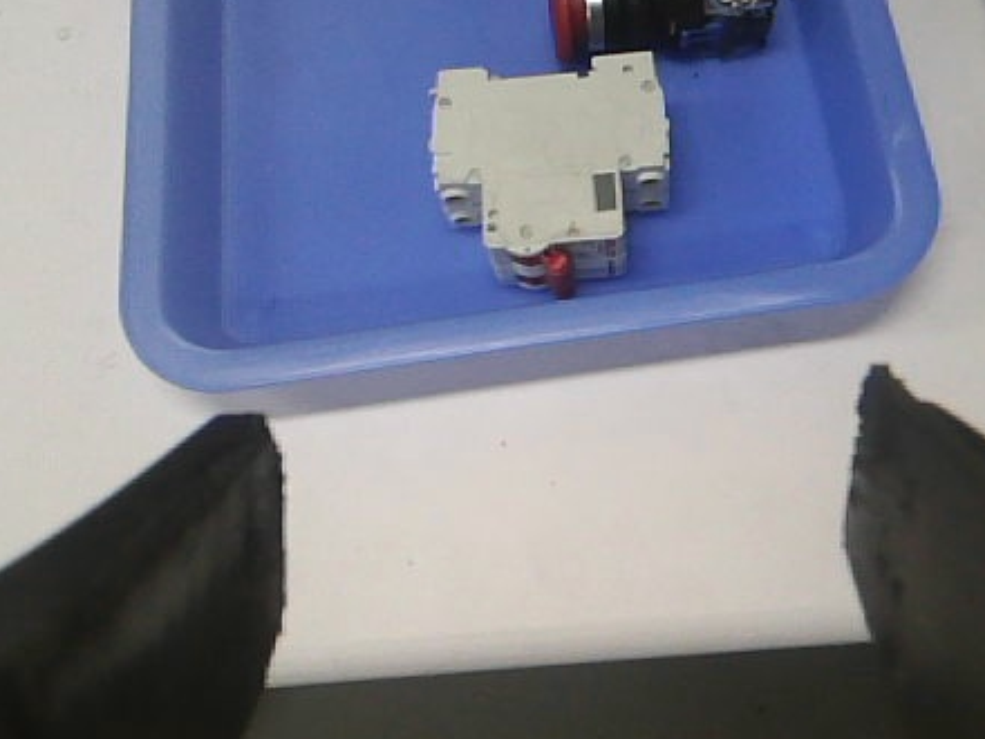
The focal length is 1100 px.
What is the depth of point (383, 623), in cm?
33.3
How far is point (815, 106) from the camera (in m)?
0.39
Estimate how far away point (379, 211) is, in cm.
38.6
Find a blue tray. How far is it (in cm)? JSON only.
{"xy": [289, 249], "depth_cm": 38.2}
